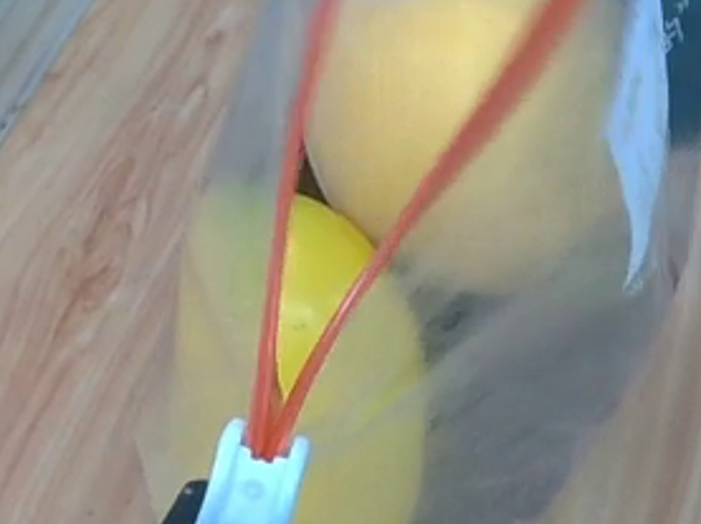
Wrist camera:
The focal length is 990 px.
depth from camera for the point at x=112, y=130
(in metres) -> I'd say 0.466 metres.
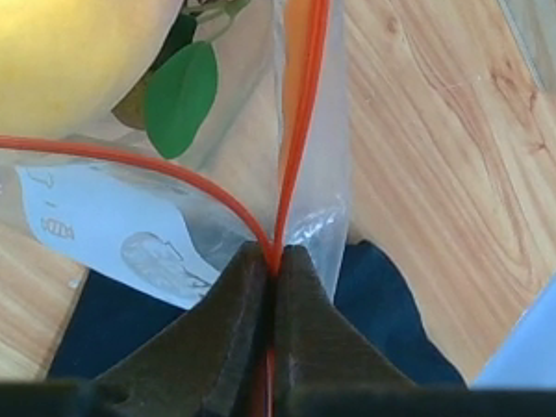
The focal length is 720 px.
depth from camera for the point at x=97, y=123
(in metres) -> I'd say 0.182 metres.
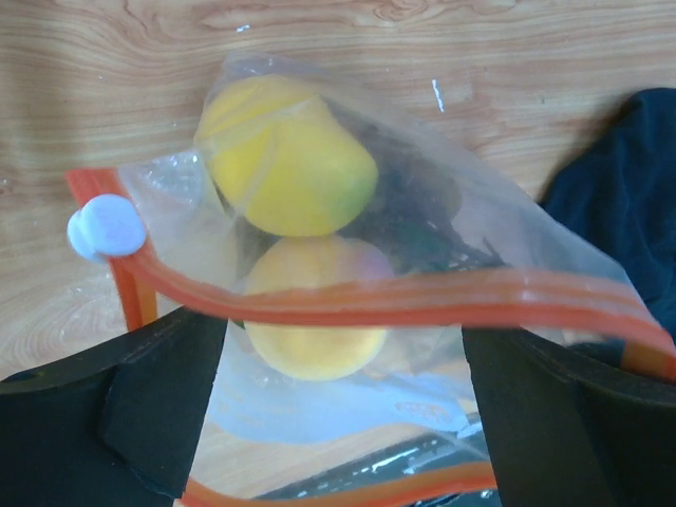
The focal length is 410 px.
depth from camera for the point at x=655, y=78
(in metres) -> I'd say 0.405 metres.
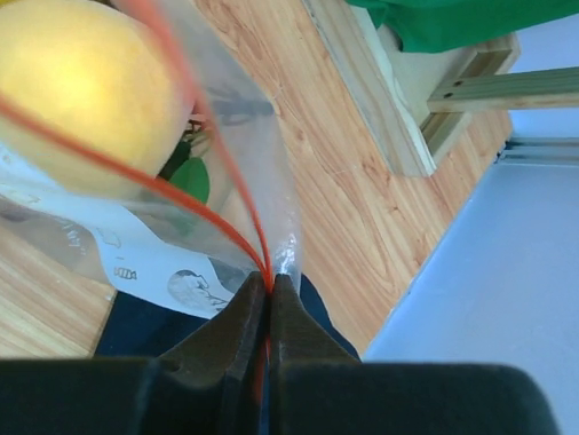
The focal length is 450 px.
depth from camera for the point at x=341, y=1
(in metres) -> I'd say 0.382 metres.
